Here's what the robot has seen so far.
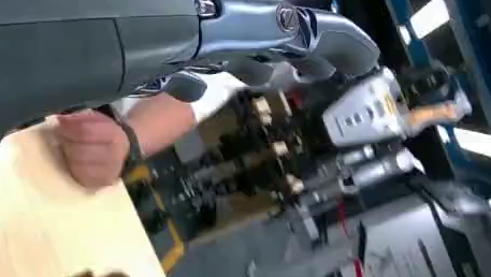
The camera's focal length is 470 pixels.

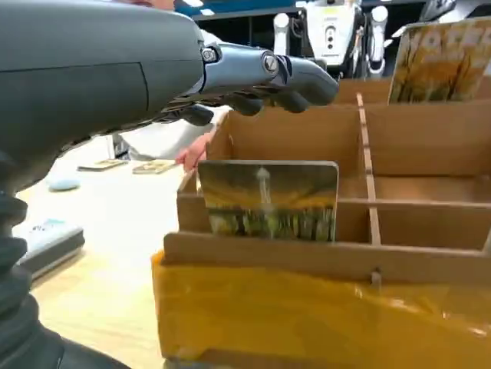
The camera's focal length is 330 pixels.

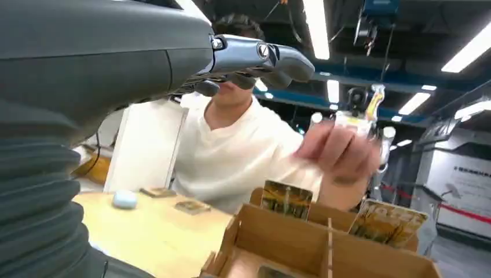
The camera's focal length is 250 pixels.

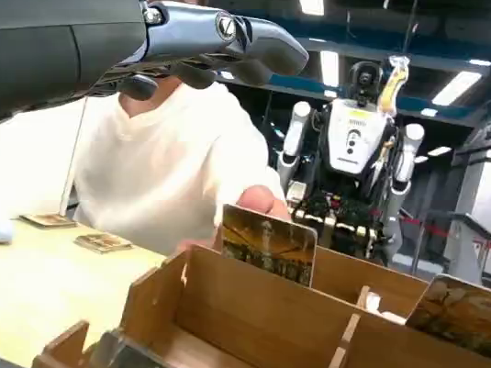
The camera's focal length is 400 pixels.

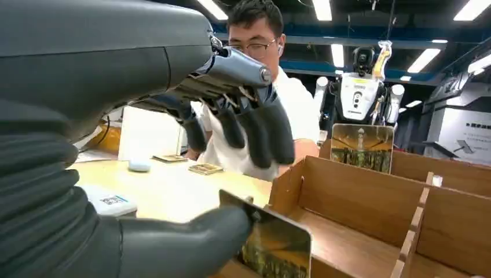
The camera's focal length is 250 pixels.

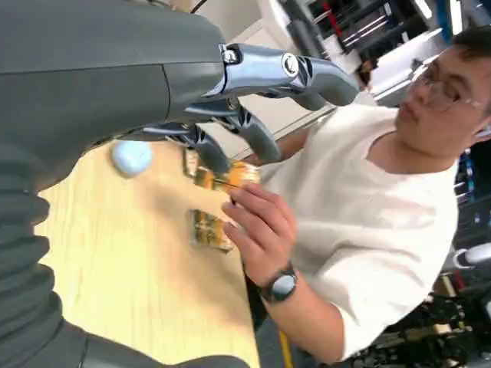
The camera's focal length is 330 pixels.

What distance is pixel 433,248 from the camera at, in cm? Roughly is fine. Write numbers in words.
forty-nine centimetres
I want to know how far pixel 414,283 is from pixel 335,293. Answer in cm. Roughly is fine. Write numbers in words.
twelve centimetres
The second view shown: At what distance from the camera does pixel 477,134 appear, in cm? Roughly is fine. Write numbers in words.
twenty-three centimetres
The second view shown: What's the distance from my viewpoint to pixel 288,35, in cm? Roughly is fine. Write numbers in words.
two hundred centimetres
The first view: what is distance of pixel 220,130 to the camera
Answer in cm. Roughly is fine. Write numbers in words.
two hundred forty-four centimetres
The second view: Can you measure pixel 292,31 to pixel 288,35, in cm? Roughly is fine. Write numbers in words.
three centimetres
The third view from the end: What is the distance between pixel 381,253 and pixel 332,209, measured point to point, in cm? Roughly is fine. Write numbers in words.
thirty-six centimetres
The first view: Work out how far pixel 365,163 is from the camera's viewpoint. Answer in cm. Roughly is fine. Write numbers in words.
two hundred twelve centimetres
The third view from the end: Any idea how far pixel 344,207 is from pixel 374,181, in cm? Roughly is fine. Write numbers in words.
nineteen centimetres
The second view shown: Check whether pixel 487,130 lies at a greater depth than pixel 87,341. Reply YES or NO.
YES
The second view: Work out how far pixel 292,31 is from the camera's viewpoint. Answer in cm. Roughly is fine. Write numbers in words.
two hundred centimetres
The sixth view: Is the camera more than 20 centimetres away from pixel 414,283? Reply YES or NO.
YES
